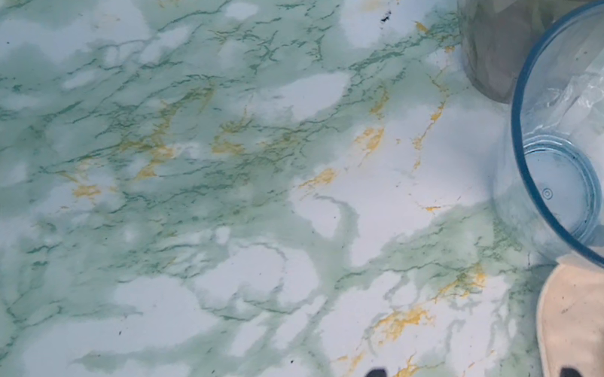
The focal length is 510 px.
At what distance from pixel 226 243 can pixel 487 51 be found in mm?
166

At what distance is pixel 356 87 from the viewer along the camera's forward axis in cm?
29.6

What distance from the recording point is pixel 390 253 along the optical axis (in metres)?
0.277

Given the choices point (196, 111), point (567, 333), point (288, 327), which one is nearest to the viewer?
point (567, 333)

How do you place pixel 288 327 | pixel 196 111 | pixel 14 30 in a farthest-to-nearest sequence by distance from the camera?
pixel 14 30, pixel 196 111, pixel 288 327

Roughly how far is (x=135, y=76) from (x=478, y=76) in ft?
0.638

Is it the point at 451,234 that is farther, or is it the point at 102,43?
the point at 102,43

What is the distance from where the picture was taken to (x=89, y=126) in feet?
1.067

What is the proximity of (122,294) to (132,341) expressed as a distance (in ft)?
0.072

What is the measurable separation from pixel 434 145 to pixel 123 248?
0.168 meters

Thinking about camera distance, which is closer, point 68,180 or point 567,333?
point 567,333

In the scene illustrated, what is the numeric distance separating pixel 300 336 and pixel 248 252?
0.049 metres

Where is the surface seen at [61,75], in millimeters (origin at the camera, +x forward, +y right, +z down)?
(334, -126, -62)

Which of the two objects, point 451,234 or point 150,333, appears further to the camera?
point 150,333

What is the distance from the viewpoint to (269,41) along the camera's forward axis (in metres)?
0.312

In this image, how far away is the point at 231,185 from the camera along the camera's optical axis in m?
0.303

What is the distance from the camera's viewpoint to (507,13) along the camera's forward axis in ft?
0.554

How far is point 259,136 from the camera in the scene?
11.96 inches

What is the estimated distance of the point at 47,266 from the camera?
316 mm

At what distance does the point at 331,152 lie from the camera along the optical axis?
293 mm

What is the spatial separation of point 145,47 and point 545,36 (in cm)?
24.8

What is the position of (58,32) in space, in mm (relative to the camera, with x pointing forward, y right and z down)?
(339, -132, -87)

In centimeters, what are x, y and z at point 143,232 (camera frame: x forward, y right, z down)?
(30.9, -7.5, 1.8)
